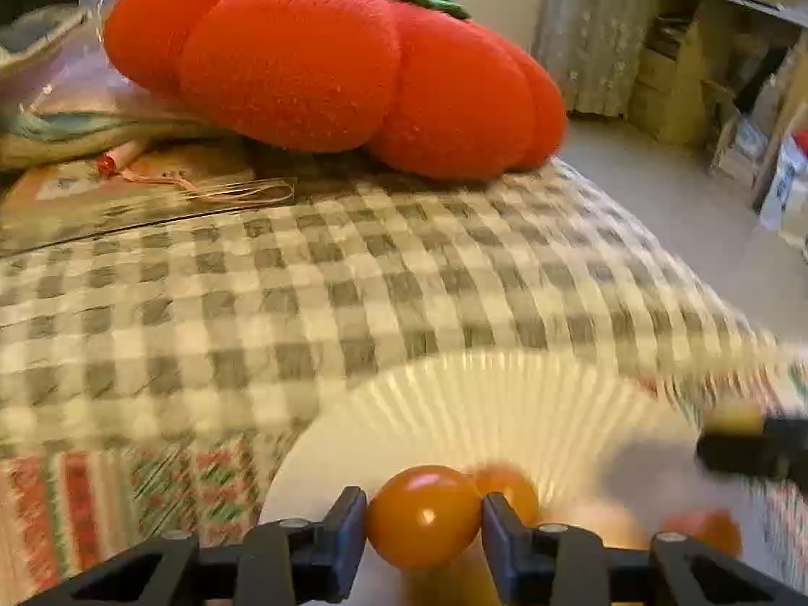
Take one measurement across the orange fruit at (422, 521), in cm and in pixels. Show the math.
Real size ≈ 2.7 cm
Endpoints: (422, 465), (422, 568)
Size in the image = 568 - 465 = 103 px
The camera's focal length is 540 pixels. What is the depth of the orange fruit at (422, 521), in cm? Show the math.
Depth = focal length * real size / size in the image = 540 * 2.7 / 103 = 14.2 cm
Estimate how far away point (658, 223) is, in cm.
124.3
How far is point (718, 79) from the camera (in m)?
1.615
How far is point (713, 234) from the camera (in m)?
1.247
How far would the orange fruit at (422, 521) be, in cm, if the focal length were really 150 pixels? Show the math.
Depth = focal length * real size / size in the image = 150 * 2.7 / 103 = 3.9 cm
